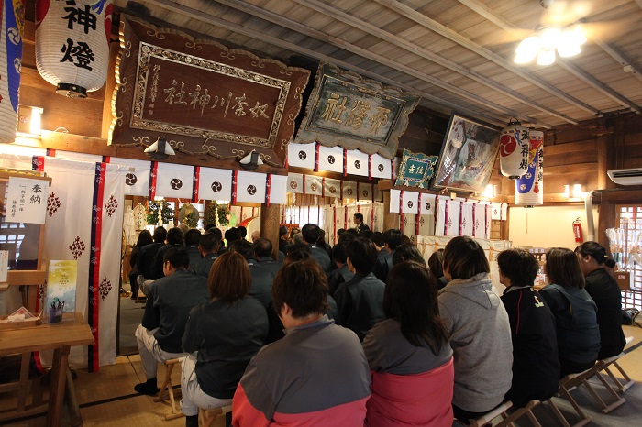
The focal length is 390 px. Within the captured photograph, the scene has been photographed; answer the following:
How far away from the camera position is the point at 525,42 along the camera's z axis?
505cm

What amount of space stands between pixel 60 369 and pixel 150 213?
308 inches

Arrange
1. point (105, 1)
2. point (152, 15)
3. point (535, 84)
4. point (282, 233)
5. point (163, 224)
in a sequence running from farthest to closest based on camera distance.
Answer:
point (163, 224), point (282, 233), point (535, 84), point (152, 15), point (105, 1)

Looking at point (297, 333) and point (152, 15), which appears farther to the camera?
point (152, 15)

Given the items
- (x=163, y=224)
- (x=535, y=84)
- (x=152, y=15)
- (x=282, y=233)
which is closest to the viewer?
(x=152, y=15)

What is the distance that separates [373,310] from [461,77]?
201 inches

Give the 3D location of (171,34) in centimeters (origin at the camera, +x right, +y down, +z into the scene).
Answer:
(-191, -229, 493)

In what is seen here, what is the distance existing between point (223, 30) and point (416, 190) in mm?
5276

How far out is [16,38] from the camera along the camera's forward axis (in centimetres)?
368

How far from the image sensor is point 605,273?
435 centimetres

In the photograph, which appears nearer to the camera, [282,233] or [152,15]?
[152,15]

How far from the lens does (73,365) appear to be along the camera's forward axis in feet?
15.8

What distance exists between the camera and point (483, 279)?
2816mm

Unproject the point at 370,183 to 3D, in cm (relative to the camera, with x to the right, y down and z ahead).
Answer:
(131, -79, 1026)

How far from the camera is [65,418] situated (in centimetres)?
374

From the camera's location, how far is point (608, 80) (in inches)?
270

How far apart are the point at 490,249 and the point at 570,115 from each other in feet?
11.8

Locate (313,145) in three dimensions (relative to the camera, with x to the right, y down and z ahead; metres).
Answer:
(-0.14, -1.26, 7.12)

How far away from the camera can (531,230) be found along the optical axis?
10.5 m

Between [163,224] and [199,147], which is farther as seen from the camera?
[163,224]

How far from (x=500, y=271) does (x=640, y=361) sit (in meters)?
4.83

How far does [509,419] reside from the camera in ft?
10.3

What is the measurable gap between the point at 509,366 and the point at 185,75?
511 centimetres
